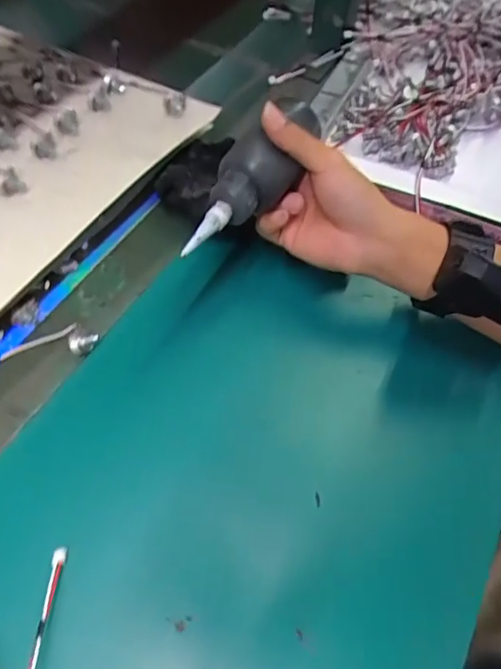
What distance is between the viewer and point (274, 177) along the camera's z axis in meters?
0.336

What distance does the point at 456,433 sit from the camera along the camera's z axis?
388 millimetres

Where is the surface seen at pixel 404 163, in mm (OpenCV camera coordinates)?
(148, -165, 485)

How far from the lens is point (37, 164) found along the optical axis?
0.416 m

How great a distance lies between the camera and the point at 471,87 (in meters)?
0.527

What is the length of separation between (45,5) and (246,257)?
590 millimetres

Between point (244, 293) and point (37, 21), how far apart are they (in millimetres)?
616

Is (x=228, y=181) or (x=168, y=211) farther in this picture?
(x=168, y=211)

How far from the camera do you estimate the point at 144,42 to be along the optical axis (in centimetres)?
69.5

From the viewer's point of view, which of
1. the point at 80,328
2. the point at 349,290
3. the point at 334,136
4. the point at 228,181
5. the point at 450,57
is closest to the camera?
the point at 228,181

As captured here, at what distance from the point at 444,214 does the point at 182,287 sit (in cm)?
24.1

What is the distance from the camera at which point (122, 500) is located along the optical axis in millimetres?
359

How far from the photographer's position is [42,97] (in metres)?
0.464

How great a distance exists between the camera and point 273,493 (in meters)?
0.401

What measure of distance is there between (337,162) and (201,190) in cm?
14.1

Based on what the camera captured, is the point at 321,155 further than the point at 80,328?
No

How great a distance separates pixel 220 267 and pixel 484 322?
0.643ft

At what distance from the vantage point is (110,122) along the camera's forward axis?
1.488ft

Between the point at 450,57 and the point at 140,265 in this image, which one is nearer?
the point at 140,265

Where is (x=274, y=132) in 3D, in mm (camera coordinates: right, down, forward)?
(16, -132, 330)

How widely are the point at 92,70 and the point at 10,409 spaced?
354 millimetres

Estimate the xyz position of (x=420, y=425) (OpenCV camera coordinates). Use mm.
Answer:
(135, 72, 400)

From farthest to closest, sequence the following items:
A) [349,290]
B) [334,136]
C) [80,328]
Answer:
[334,136] → [349,290] → [80,328]
